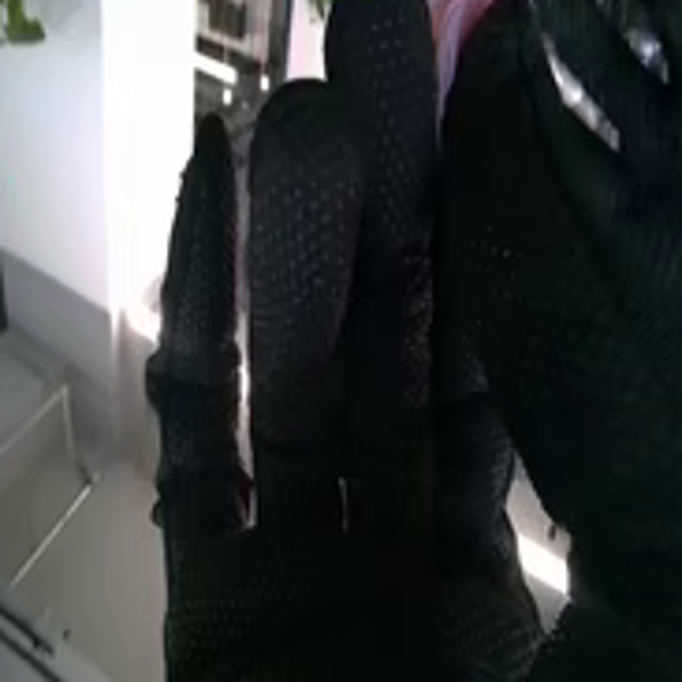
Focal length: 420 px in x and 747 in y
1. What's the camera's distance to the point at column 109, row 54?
Maybe 114.0 in.
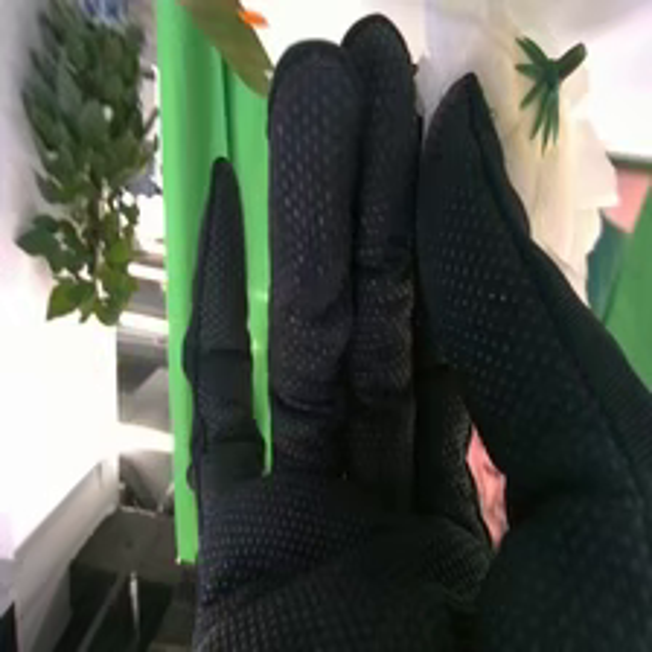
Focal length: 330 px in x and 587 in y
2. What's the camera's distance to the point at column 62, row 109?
Maybe 92.0 in.
